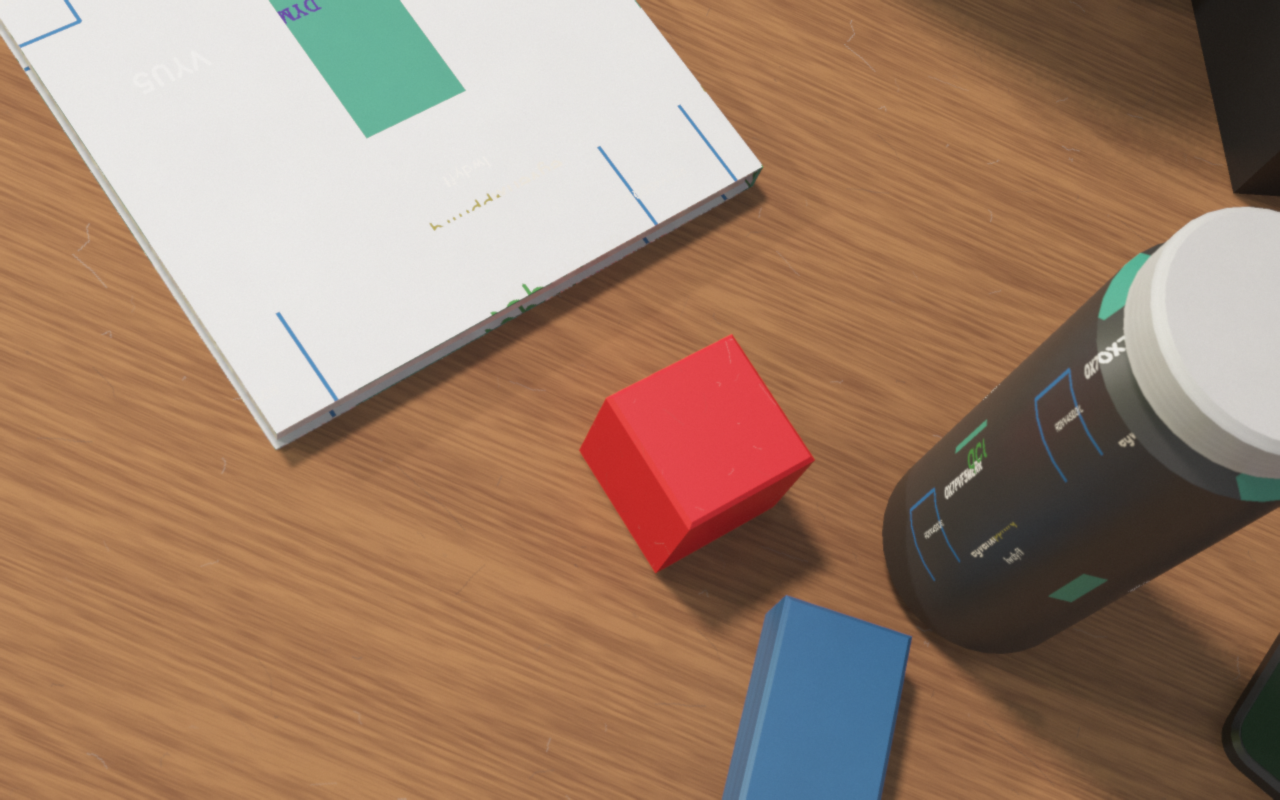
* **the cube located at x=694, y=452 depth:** 16 in
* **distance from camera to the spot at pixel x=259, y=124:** 18 in
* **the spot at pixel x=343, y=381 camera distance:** 17 in
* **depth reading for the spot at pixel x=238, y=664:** 16 in
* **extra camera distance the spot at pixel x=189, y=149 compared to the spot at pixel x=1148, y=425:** 5 in
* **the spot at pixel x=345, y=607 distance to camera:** 17 in
